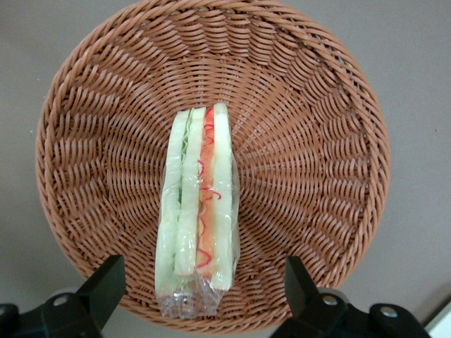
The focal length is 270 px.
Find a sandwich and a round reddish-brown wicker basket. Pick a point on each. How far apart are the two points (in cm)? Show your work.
Sandwich: at (201, 204), depth: about 18.4 cm
Round reddish-brown wicker basket: at (317, 162), depth: about 25.7 cm
Offset in the image plane: about 10.7 cm
Depth offset = 25.7 - 18.4 = 7.3 cm
Total distance = sqrt(offset in the image plane^2 + depth offset^2) = sqrt(10.7^2 + 7.3^2) = 13.0 cm
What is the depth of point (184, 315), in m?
0.165
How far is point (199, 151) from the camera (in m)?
0.205
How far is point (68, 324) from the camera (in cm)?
8.7
